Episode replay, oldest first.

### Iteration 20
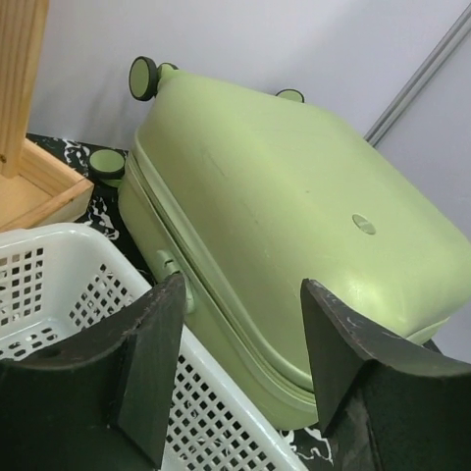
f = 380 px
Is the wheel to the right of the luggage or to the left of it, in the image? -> left

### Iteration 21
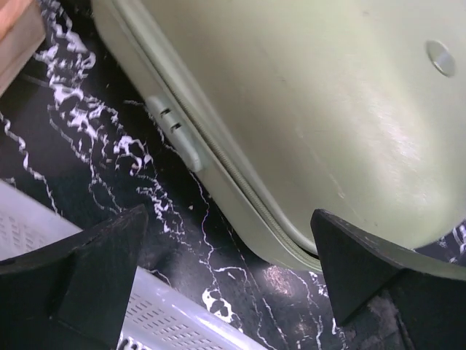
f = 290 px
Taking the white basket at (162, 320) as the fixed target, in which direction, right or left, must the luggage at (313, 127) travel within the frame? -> left
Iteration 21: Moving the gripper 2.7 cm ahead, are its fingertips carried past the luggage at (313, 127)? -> No
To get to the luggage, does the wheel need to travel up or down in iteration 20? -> down
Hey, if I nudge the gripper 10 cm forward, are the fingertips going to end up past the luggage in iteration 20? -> No
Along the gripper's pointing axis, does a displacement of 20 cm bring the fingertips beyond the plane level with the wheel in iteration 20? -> No
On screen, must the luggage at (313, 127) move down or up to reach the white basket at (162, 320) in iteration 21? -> down
